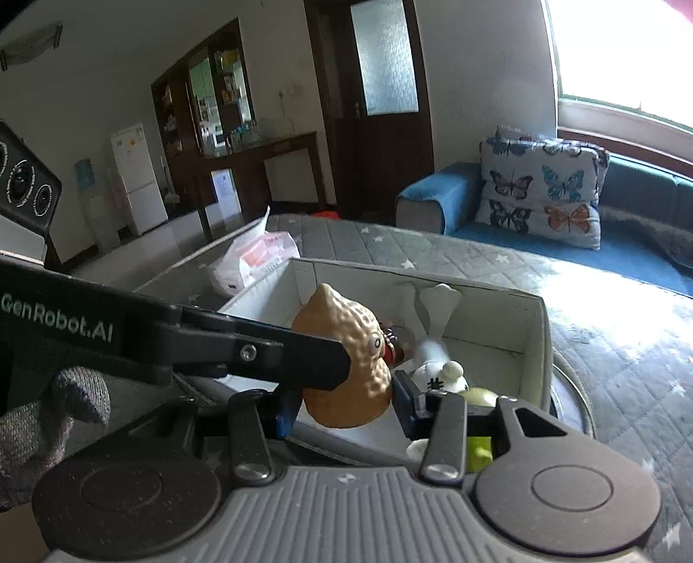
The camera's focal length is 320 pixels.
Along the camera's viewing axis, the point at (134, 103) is 3.11 m out.
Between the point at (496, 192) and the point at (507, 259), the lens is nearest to the point at (507, 259).
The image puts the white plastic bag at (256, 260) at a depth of 0.45 m.
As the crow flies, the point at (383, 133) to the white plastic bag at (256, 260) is 2.14 m.
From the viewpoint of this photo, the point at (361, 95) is 2.17 m away.
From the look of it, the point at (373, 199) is 2.51 m from the camera.
